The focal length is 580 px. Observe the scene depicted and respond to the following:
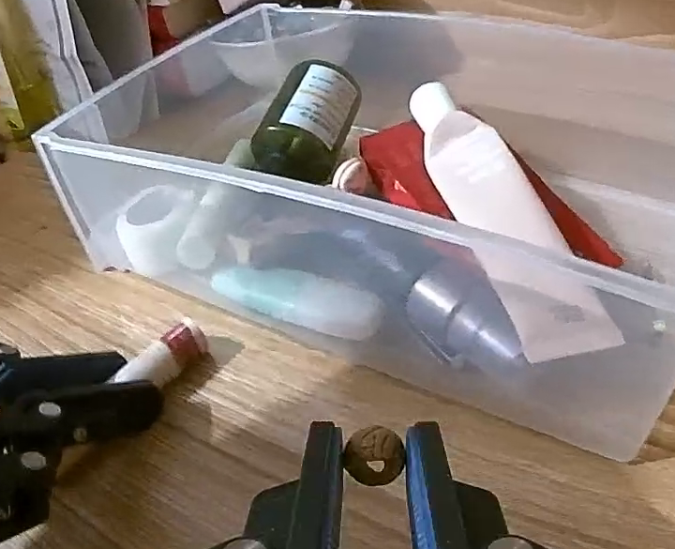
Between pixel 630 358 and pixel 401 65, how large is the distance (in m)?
0.21

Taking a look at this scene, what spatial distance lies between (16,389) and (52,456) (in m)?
0.04

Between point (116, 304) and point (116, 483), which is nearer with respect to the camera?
point (116, 483)

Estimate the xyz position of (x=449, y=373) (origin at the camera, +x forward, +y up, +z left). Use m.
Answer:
(0.175, -0.031, -0.035)

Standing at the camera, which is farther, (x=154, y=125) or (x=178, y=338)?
(x=154, y=125)

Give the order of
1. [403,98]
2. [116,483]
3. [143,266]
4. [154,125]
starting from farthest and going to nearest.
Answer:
1. [403,98]
2. [154,125]
3. [143,266]
4. [116,483]

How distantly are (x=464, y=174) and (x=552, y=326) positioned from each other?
3.68 inches

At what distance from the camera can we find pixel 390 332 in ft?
0.58

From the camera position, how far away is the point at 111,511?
16.9 centimetres

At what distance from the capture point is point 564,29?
0.33 metres

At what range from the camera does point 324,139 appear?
0.26 m

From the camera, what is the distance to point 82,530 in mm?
165

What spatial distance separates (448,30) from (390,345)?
163 mm

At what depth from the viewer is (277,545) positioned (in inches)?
3.21

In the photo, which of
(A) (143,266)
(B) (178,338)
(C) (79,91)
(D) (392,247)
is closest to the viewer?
(D) (392,247)

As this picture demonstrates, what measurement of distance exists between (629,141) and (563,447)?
15.4 centimetres

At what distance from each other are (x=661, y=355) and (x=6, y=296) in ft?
0.96

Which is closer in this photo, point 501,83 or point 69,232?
point 501,83

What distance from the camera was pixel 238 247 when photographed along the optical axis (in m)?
0.19

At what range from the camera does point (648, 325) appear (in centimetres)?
11.7

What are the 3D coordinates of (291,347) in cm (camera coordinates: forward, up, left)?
(21.4, -2.7, 1.7)

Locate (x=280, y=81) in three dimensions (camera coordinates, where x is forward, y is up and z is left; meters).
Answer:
(0.336, 0.117, 0.035)

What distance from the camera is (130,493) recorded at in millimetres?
174
